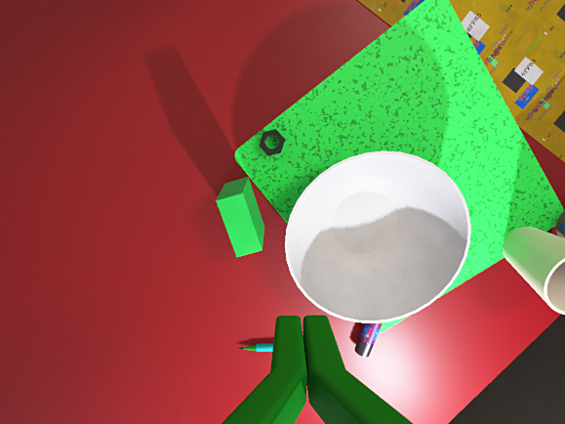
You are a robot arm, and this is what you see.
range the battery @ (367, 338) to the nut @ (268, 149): 27.5 cm
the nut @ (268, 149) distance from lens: 43.0 cm
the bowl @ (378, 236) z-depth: 47.4 cm
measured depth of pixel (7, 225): 47.0 cm
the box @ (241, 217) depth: 39.2 cm
